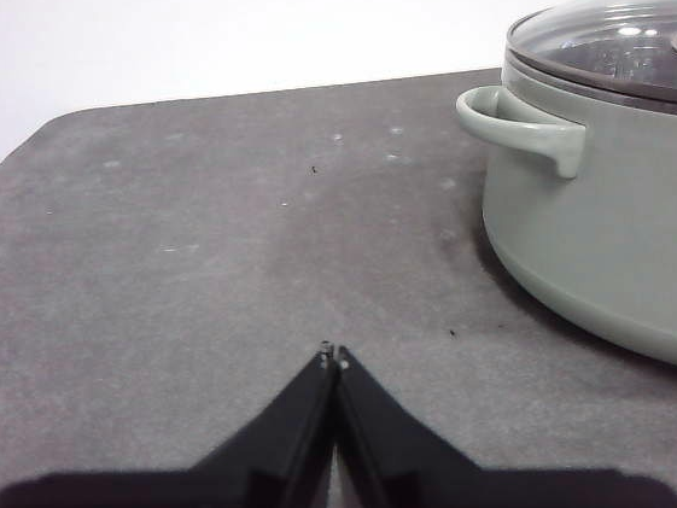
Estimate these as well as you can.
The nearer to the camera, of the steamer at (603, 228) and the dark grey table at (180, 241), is the steamer.
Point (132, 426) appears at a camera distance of 27.2 cm.
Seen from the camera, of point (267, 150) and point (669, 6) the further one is point (267, 150).
